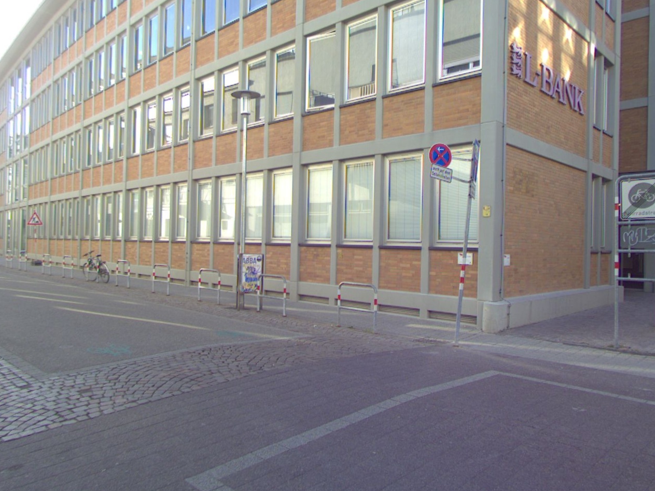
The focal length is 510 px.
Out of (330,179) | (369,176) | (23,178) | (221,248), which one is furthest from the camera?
(23,178)

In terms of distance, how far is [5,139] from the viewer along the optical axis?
36.4m

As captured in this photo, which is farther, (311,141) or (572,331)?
(311,141)

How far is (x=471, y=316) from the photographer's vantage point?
10166mm

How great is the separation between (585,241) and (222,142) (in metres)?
10.3

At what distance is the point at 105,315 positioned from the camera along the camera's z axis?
9.15 metres

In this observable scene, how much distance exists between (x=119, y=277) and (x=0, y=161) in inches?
1074

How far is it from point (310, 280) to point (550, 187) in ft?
19.1

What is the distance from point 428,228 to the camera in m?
10.7

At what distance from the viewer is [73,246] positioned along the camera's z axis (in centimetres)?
2440

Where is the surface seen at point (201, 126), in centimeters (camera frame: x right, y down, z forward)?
(-416, -375, 1658)

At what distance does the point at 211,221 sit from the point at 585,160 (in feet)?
34.0

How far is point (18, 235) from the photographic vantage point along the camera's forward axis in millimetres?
32723

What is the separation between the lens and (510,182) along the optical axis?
10.3m

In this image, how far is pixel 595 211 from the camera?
13.9 meters

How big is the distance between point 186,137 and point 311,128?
6037 millimetres

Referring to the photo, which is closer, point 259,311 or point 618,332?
point 618,332

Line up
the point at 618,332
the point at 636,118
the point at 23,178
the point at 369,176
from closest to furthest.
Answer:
1. the point at 618,332
2. the point at 369,176
3. the point at 636,118
4. the point at 23,178

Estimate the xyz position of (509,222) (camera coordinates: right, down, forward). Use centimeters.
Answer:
(350, -43, 1030)

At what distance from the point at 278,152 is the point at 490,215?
6.19m

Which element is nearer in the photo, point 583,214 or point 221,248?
point 583,214

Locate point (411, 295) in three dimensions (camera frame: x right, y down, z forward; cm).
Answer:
(173, 101, 1093)

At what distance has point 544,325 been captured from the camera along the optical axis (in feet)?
33.3
